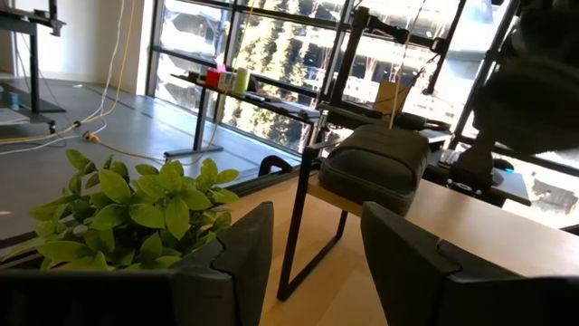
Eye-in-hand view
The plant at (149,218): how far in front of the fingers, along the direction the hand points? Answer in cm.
7.3
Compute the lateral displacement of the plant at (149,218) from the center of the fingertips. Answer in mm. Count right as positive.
-105
